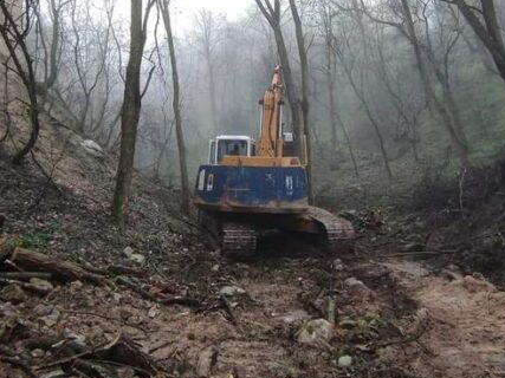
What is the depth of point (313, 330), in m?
5.031
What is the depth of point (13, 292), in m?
4.535
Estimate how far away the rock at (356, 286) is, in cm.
714.1
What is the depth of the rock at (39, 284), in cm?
498.4
